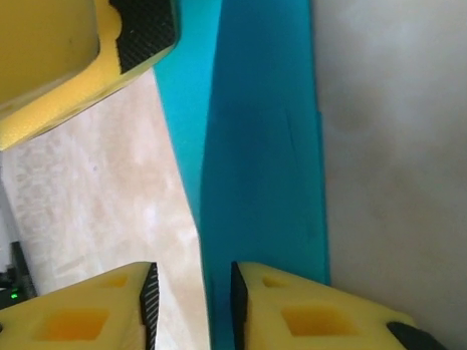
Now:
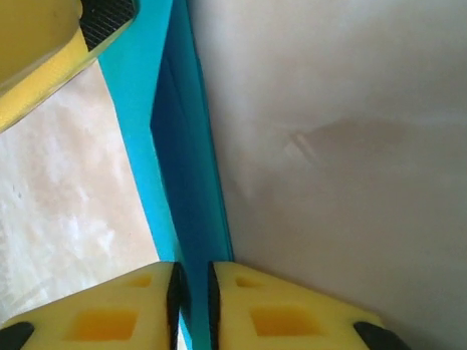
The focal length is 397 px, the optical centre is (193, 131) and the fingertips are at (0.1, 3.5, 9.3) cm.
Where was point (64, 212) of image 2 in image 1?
[143, 195]
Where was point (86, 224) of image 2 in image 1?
[166, 212]
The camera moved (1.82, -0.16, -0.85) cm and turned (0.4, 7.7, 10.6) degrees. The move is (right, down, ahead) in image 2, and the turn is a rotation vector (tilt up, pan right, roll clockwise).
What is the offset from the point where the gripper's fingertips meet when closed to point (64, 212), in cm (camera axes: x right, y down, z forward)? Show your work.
Match in image 1: (143, 195)
Lens distortion: small
With the camera's turn undone = (143, 195) rotated by (-0.4, -7.7, -10.6) degrees = (101, 213)
Disparity in x = 101 - 64 = 37 px
Pixels from centre = 101 - 193 = -92 px
Depth = (focal length · move right - pixels from centre · move ahead) / disparity = (397 · 1.82 - (-92) · (-0.85)) / 37 = (722.54 - 78.2) / 37 = 644.34 / 37 = 17.4 cm
Right of the camera = (x - centre x) · depth / focal length = (64 - 193) · 17.4 / 397 = -5.7 cm
Down from the camera = (y - centre y) · depth / focal length = (212 - 131) · 17.4 / 397 = 3.6 cm
Offset = (right, down, depth) - fingertips = (-5.7, 3.6, 17.4) - (0.1, 3.5, 9.3) = (-5.8, 0.1, 8.1) cm
Between the fingers? no
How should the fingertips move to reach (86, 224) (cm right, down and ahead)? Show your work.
Match in image 1: (166, 212)
Lens distortion: small
With the camera's turn undone = (166, 212) rotated by (-0.4, -7.7, -10.6) degrees = (128, 225)
Disparity in x = 128 - 86 = 42 px
Pixels from centre = 128 - 193 = -65 px
Depth = (focal length · move right - pixels from centre · move ahead) / disparity = (397 · 1.82 - (-65) · (-0.85)) / 42 = (722.54 - 55.25) / 42 = 667.29 / 42 = 15.9 cm
Right of the camera = (x - centre x) · depth / focal length = (86 - 193) · 15.9 / 397 = -4.3 cm
Down from the camera = (y - centre y) · depth / focal length = (224 - 131) · 15.9 / 397 = 3.7 cm
Offset = (right, down, depth) - fingertips = (-4.3, 3.7, 15.9) - (0.1, 3.5, 9.3) = (-4.4, 0.2, 6.6) cm
Between the fingers? no
